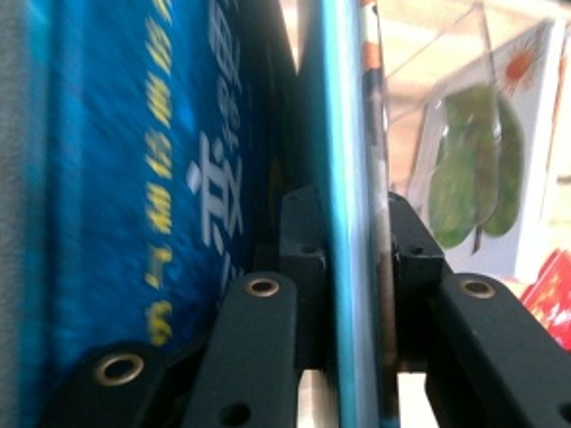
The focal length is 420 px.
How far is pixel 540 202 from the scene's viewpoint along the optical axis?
0.250m

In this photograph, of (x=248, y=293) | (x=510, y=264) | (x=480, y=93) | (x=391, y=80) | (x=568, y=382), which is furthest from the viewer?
(x=391, y=80)

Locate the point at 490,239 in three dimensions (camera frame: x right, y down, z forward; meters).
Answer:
(0.133, 0.016, 0.268)

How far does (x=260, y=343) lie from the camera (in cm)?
6.1

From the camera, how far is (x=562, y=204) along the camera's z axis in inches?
11.03

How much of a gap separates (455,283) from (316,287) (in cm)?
2.6

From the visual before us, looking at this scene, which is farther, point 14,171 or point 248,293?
point 14,171

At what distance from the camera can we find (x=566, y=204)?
0.915ft

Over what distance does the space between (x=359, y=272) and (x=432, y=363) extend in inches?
0.91

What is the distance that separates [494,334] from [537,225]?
222 mm

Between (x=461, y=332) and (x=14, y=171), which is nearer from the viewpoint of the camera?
(x=461, y=332)

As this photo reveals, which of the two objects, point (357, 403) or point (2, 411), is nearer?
point (357, 403)

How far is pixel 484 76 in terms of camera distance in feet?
0.900

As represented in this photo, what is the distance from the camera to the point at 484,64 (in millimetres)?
268

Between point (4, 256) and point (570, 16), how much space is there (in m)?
1.001

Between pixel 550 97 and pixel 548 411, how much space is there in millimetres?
273

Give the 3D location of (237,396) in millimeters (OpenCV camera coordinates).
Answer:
(-6, 22, 52)

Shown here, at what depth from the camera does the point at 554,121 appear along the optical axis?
0.852 feet

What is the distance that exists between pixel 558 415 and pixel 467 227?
0.259 meters

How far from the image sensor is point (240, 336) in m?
0.063

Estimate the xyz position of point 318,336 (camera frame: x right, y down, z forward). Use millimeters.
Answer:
(7, 25, 84)

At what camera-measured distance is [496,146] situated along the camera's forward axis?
260 mm

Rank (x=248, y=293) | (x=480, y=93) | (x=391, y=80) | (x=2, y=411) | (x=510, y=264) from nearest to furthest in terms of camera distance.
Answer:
1. (x=248, y=293)
2. (x=510, y=264)
3. (x=480, y=93)
4. (x=391, y=80)
5. (x=2, y=411)
